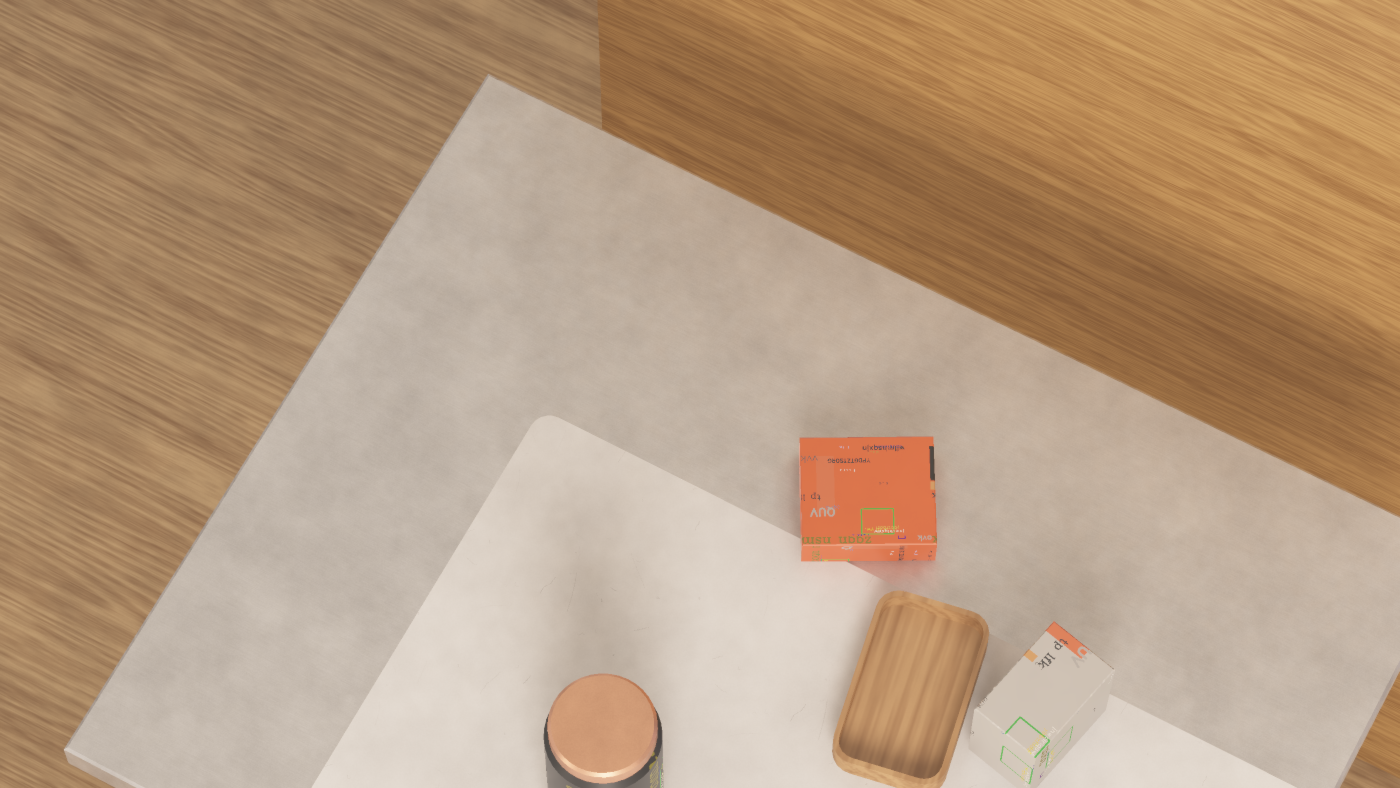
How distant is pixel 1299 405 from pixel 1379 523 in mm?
342

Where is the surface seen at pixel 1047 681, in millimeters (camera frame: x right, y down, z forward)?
(213, 176, 2959)

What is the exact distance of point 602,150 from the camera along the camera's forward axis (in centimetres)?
318.8

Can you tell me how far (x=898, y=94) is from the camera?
3.315 metres

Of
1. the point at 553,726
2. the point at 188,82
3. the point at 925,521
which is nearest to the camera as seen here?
the point at 553,726

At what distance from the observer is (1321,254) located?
3.202 metres

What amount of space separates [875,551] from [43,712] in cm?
110.2

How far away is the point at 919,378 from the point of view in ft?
10.242

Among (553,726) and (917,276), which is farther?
(917,276)

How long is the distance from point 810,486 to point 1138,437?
0.717ft

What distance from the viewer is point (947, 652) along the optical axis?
119.77 inches

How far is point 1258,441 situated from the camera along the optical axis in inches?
137.80

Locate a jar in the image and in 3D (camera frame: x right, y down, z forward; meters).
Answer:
(603, 736), at (-0.057, 0.203, 2.865)

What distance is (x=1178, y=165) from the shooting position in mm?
3197

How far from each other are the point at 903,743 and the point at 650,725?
218mm

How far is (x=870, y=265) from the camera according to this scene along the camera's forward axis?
315.4cm

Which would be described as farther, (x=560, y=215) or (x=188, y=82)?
(x=188, y=82)

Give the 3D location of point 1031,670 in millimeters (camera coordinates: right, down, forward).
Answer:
(203, 169, 2962)
